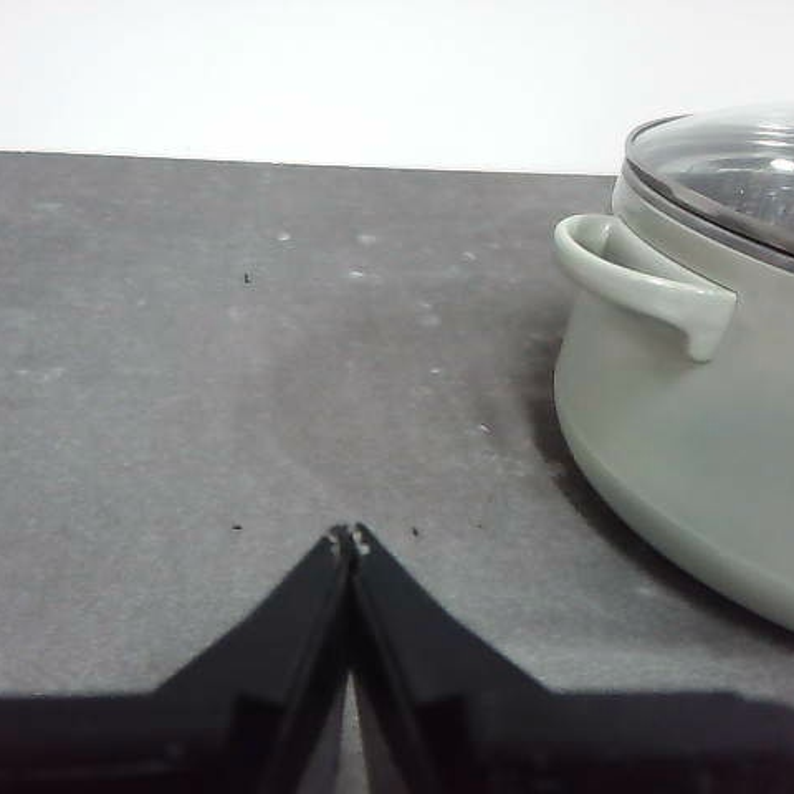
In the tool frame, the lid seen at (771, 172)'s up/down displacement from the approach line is 4.6 cm up.
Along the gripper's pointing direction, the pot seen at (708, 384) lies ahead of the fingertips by 11.8 cm.
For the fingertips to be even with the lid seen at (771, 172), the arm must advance 26.2 cm.
